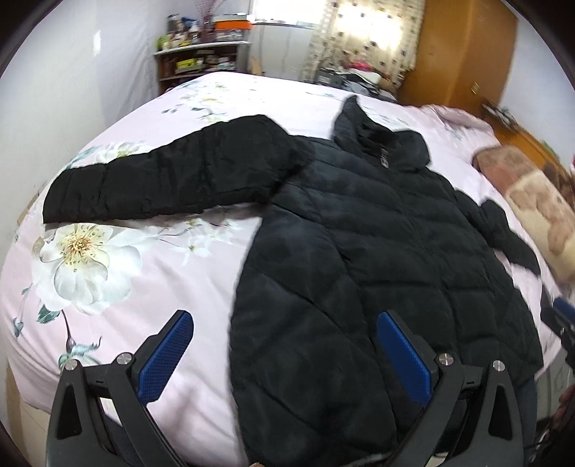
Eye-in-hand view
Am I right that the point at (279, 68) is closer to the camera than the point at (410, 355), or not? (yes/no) no
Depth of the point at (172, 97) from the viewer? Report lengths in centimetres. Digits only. 43.2
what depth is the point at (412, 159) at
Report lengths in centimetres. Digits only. 34.5
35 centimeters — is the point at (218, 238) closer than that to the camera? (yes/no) yes
